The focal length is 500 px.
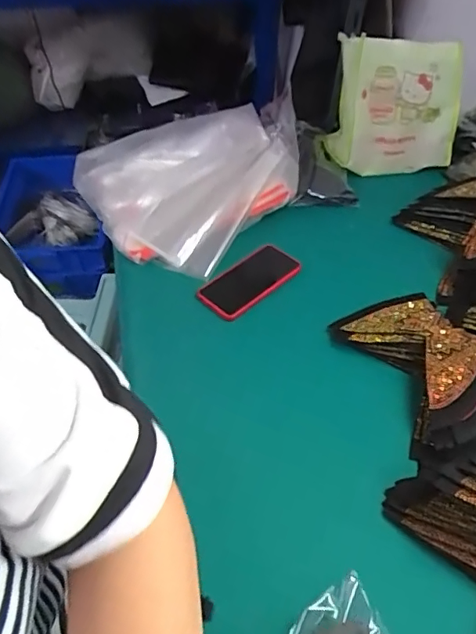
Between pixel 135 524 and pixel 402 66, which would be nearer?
pixel 135 524

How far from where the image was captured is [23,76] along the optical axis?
2059 mm

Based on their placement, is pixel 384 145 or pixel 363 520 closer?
pixel 363 520

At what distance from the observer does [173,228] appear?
84.9 cm

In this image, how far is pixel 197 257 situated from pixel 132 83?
168.1cm

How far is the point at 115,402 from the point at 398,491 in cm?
40.5

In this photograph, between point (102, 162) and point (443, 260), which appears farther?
point (102, 162)

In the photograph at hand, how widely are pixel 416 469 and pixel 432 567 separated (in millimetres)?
110

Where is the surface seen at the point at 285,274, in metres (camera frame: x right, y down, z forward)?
(0.074, -0.067, 0.773)

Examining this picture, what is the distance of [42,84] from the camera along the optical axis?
6.767 ft

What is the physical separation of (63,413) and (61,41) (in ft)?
6.534

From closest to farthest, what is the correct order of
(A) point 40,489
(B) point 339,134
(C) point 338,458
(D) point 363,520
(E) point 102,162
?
(A) point 40,489 → (D) point 363,520 → (C) point 338,458 → (E) point 102,162 → (B) point 339,134

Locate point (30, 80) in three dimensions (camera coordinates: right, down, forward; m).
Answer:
(-0.861, -0.984, 2.061)

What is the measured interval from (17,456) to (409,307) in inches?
23.37

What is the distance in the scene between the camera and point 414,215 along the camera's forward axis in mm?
881

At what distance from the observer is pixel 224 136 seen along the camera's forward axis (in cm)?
98.2

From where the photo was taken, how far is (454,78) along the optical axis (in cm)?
90.8

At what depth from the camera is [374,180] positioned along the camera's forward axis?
3.252 feet

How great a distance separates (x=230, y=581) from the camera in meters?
0.544

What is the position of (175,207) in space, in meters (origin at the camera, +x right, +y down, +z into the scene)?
(-0.112, -0.197, 0.889)

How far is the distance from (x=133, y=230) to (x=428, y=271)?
502 millimetres

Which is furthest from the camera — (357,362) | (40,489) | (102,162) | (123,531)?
(102,162)

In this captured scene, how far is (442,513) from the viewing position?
50.9cm
